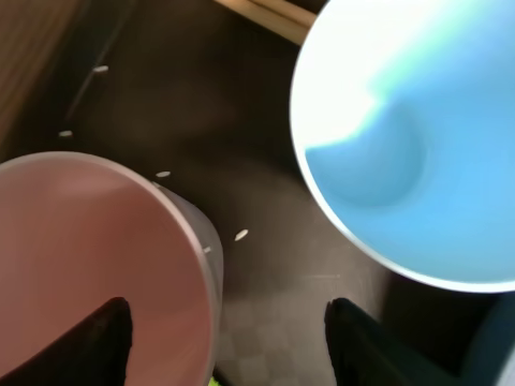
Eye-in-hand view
Question: What vertical jog, in the end effector's frame, puts the fingertips in line with the light-blue cup? A rough figure will do. Answer in a sentence.
Answer: In the tool frame, the light-blue cup's up/down displacement from the approach line is 15 millimetres up.

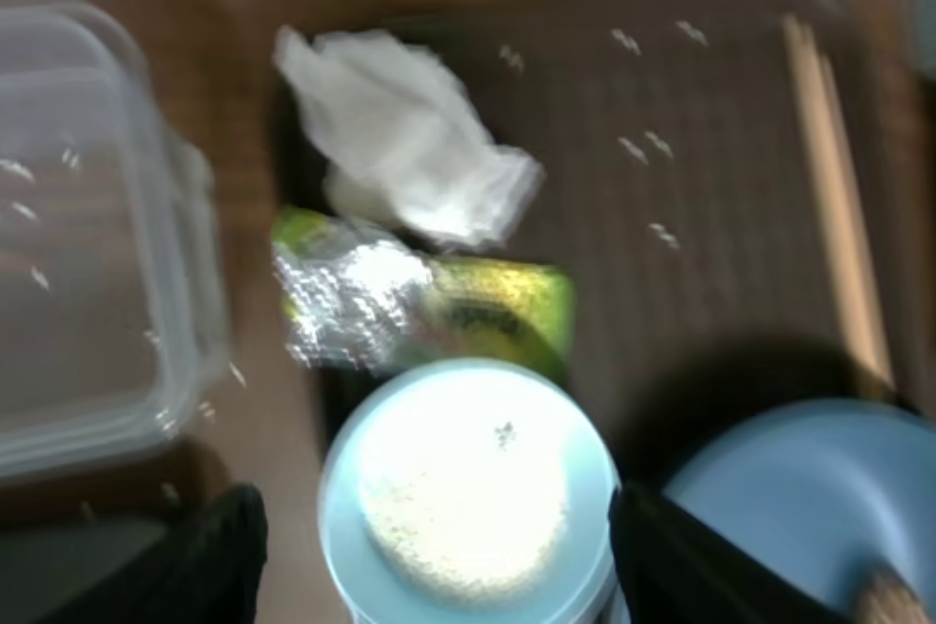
Question: What vertical jog, in the end effector's frame, puts the fingertips in line with the white tissue? A rough figure will do. Answer in a sentence.
Answer: In the tool frame, the white tissue's up/down displacement from the approach line is 18 millimetres up.

